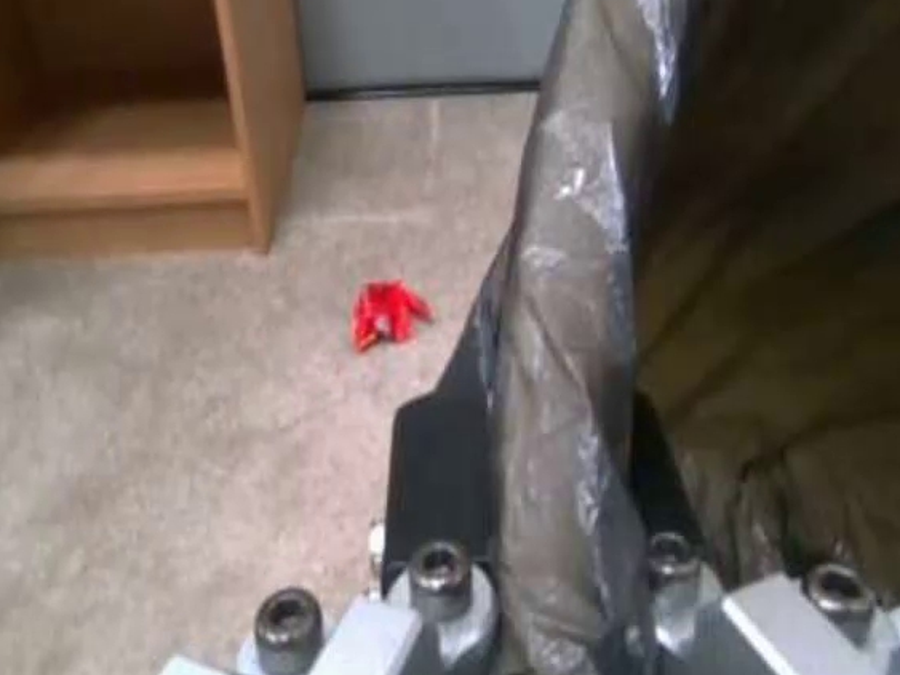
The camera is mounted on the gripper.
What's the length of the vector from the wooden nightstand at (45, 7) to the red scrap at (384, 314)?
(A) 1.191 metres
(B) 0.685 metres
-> B
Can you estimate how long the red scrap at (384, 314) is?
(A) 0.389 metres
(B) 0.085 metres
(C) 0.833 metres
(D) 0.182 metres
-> B
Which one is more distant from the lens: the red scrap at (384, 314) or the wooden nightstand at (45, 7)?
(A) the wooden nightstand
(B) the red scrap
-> A
